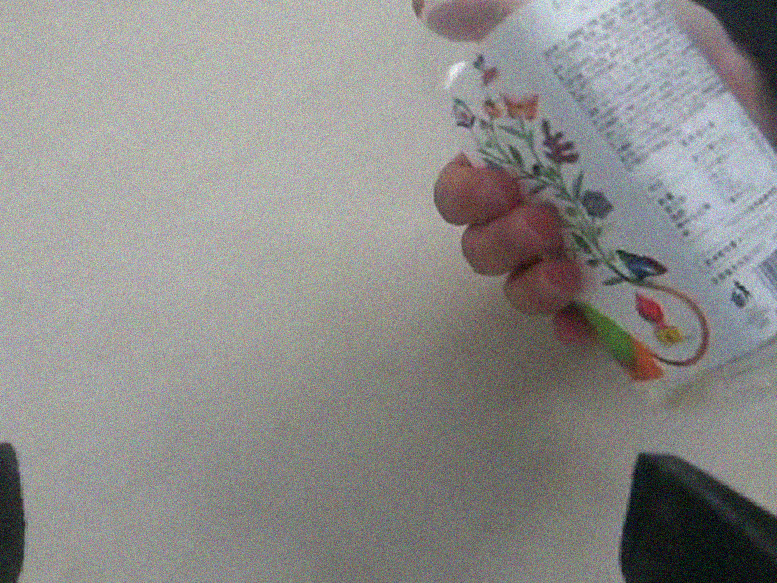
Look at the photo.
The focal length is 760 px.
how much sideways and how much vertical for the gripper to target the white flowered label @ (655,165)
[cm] Jog 8.2 centimeters right and 3.5 centimeters up.
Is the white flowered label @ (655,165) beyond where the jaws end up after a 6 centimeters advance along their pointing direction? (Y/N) Y
